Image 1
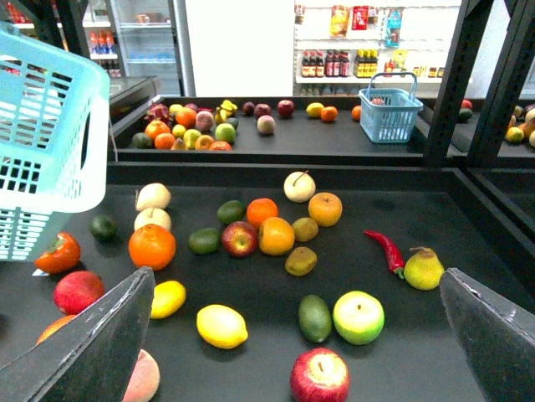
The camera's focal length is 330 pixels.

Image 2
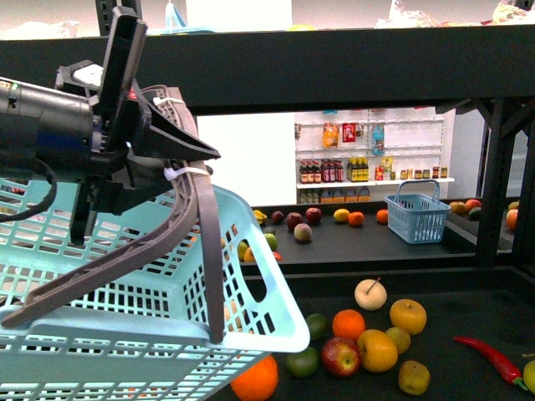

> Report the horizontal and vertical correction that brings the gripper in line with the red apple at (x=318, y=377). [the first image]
6.2 cm to the right, then 36.0 cm down
